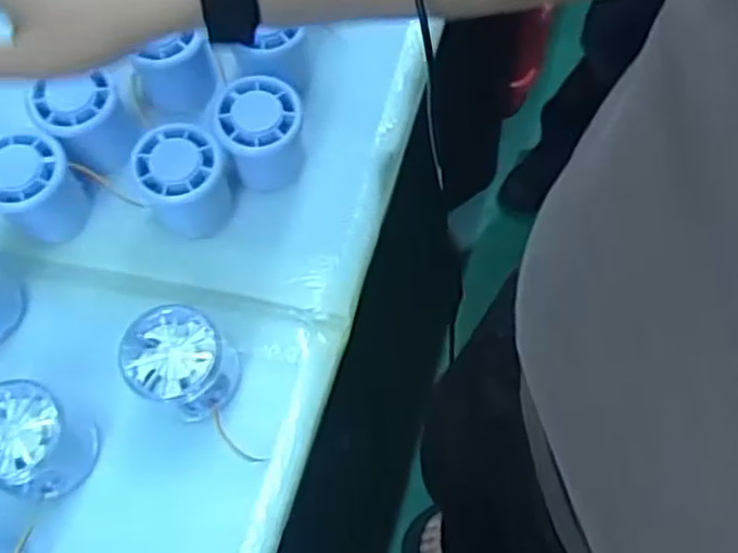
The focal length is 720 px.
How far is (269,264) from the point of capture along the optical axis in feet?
1.57

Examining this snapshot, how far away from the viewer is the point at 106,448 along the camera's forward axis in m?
0.44

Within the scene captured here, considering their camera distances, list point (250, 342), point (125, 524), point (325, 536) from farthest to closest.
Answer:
point (325, 536) > point (250, 342) > point (125, 524)

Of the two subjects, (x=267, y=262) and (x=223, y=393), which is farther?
(x=267, y=262)

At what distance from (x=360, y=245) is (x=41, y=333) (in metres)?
0.21

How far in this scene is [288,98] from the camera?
18.14 inches

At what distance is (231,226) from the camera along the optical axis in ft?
1.59

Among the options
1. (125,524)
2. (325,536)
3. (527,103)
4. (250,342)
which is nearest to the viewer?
(125,524)

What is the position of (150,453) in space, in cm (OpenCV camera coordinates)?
(-13.5, 11.0, 44.1)

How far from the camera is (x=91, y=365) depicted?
455 millimetres

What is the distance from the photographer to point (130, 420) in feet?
1.47

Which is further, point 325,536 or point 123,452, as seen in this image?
point 325,536

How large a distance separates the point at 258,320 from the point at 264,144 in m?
0.11

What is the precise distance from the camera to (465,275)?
128.5 cm

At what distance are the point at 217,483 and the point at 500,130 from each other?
1119 millimetres

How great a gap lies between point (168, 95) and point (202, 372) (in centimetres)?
22.1

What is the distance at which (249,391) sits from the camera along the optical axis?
0.45m

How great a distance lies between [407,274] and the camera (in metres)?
1.26

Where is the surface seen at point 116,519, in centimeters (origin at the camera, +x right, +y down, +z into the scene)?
(-14.9, 14.4, 42.0)

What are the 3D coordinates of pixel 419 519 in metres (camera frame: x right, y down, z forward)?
(0.077, 0.373, 1.095)

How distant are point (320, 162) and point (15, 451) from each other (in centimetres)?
26.3

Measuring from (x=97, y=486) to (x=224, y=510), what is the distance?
7.8cm
